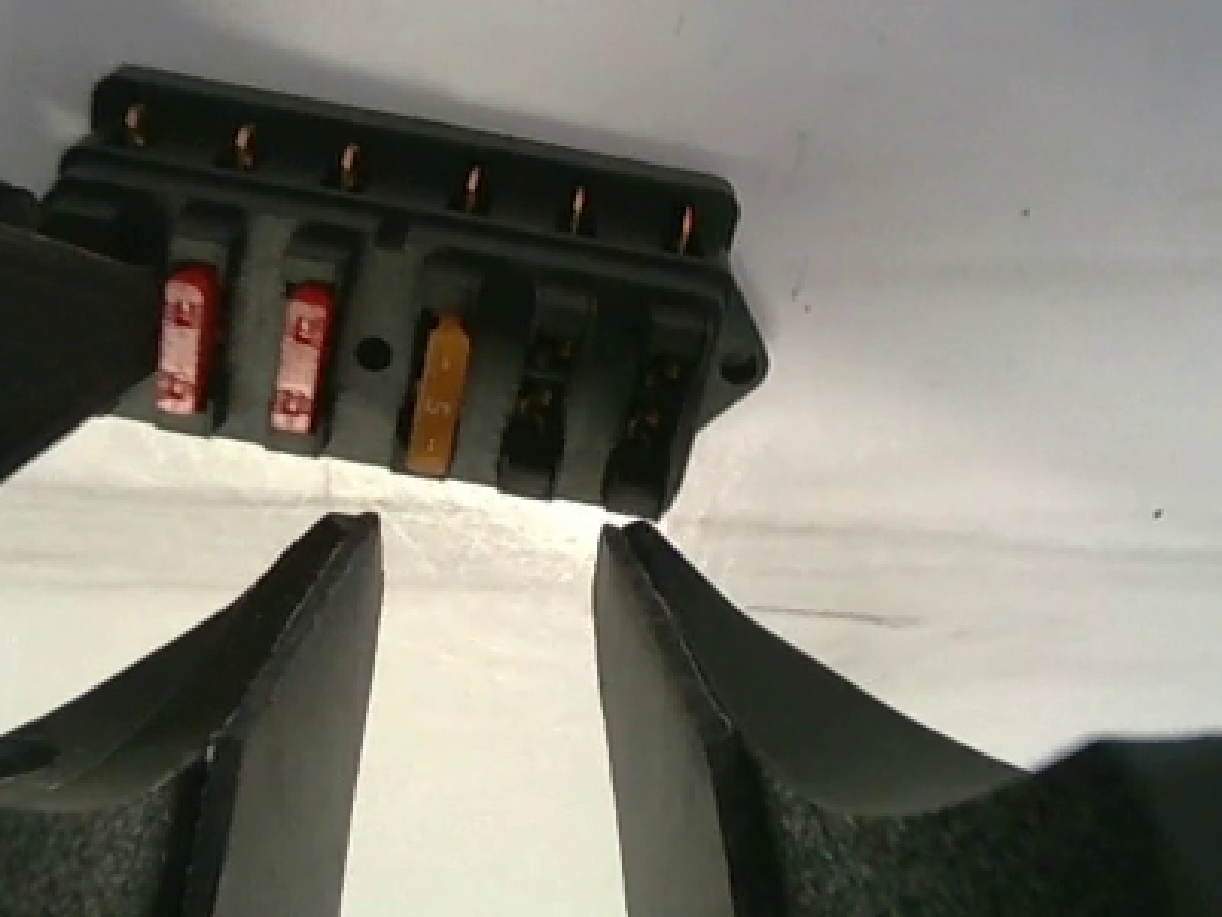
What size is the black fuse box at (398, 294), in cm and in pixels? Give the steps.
True size: about 10.8 cm
Endpoints: (42, 228), (767, 364)
Apparent size = sqrt((767 - 42)^2 + (364 - 228)^2) = 738 px
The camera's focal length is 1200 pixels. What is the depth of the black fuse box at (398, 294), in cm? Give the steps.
Distance from the camera = focal length * true size / apparent size = 1200 * 10.8 / 738 = 17.6 cm
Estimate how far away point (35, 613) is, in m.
0.225
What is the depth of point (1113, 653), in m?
0.212
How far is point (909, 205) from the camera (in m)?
0.180
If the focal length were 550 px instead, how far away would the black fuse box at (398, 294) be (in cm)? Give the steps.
Distance from the camera = focal length * true size / apparent size = 550 * 10.8 / 738 = 8.0 cm
